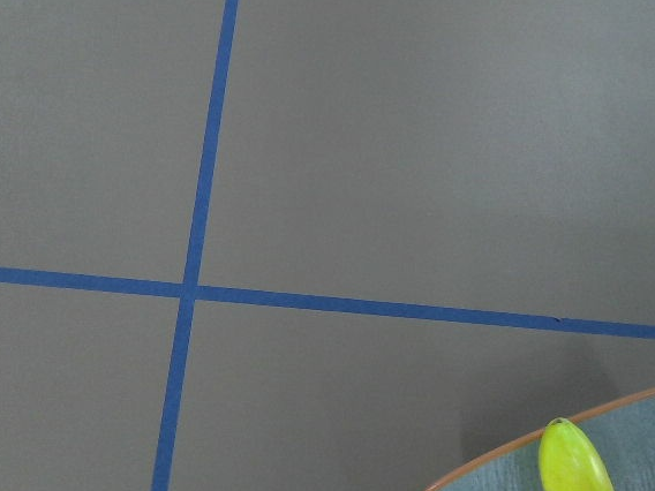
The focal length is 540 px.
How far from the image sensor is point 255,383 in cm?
36.0

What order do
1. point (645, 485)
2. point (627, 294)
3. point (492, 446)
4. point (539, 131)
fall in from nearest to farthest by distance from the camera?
point (645, 485) < point (492, 446) < point (627, 294) < point (539, 131)

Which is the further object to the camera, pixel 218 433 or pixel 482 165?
pixel 482 165

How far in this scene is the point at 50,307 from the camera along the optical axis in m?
0.359

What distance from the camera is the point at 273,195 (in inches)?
15.63

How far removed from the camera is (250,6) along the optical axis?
43.9 cm

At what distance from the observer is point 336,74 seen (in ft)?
1.414

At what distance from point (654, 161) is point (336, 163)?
272 millimetres

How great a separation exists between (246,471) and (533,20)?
43.5 centimetres

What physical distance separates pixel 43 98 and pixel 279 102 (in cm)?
17.2

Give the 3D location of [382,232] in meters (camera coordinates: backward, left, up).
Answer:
(-0.399, -0.041, 0.010)

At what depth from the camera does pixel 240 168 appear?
40.0cm

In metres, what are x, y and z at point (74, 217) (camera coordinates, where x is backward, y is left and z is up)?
(-0.376, 0.175, 0.020)

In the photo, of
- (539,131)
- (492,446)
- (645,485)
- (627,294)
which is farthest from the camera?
(539,131)

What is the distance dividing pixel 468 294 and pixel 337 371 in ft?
0.371

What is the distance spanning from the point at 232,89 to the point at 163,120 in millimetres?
58

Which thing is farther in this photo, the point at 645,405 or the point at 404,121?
the point at 404,121

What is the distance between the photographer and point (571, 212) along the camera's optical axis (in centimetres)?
42.2

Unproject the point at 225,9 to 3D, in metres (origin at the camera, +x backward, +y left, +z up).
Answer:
(-0.435, 0.082, 0.191)

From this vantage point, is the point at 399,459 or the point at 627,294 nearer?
the point at 399,459

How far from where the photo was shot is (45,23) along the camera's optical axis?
0.413m

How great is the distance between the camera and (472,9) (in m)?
0.464

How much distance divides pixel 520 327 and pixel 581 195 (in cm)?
12.5
